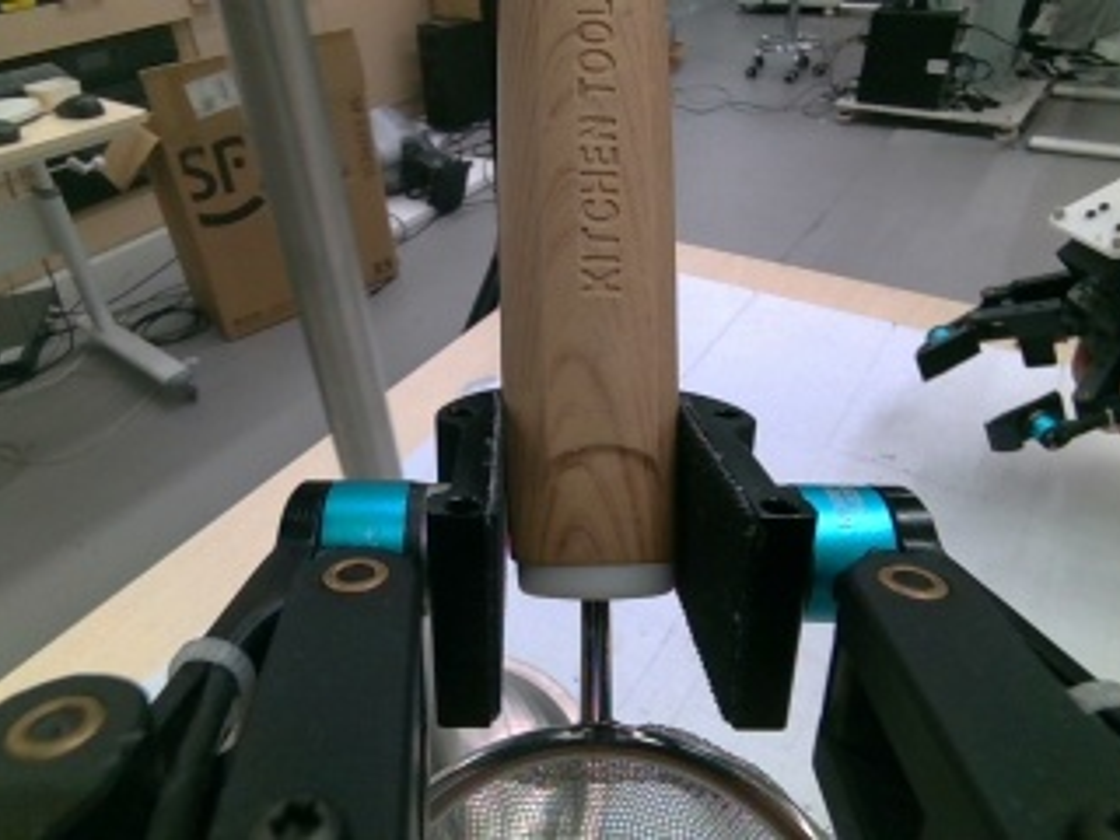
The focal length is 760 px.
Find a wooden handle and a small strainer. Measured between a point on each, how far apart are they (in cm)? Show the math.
Wooden handle: at (582, 47), depth ≈ 9.3 cm
Small strainer: at (593, 778), depth ≈ 9.0 cm
Difference in the image plane ≈ 8.8 cm
Depth difference = 9.3 - 9.0 = 0.3 cm
Total distance = sqrt(difference in the image plane^2 + depth difference^2) = sqrt(8.8^2 + 0.3^2) = 8.8 cm
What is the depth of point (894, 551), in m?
0.073
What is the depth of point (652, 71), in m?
0.096
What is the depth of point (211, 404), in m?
1.764
